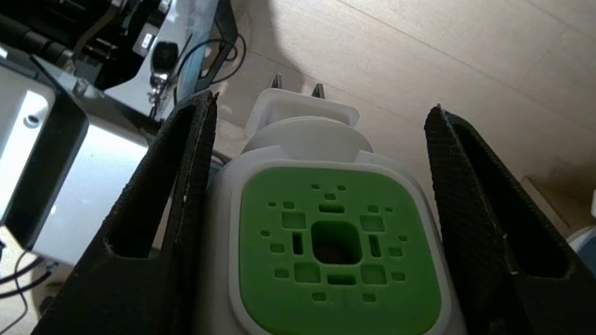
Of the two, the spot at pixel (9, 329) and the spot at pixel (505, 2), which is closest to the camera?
spot at pixel (505, 2)
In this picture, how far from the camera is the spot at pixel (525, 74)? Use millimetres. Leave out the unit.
1246
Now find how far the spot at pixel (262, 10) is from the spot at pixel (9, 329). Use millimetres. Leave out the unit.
1500
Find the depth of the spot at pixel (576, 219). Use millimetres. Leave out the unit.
1247
